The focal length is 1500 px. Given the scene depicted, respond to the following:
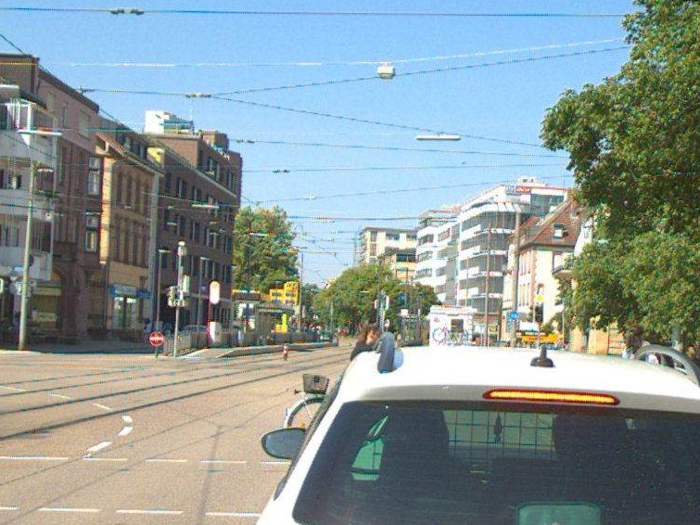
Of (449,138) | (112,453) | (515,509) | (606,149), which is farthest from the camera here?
(449,138)

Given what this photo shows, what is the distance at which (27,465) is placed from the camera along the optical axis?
1616 cm

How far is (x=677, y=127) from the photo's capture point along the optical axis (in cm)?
2550

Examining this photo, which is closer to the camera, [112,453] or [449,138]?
[112,453]

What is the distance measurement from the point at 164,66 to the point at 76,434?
918 inches

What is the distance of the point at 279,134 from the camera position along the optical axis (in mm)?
58465

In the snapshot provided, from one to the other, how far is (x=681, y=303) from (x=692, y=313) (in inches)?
43.8

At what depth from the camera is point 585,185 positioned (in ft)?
94.9

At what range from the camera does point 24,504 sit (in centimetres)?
1264

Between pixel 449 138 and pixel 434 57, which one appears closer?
pixel 434 57

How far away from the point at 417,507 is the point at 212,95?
24489 millimetres

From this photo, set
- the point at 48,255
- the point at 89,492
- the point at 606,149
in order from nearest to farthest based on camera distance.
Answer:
1. the point at 89,492
2. the point at 606,149
3. the point at 48,255

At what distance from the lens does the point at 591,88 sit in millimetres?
25612

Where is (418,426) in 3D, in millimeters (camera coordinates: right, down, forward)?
(170, 386, 3688)

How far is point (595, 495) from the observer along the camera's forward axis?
3564mm

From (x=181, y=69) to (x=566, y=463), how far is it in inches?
1569

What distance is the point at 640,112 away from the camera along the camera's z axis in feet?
82.4

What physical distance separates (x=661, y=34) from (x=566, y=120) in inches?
90.5

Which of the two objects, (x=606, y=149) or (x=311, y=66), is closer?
(x=606, y=149)

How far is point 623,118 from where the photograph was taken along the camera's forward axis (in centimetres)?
2575

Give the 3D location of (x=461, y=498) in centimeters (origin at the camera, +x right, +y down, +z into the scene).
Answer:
(27, 54, 356)

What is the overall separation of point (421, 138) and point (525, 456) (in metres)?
54.8

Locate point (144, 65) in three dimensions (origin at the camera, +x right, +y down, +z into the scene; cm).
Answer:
(-570, -524, 4292)
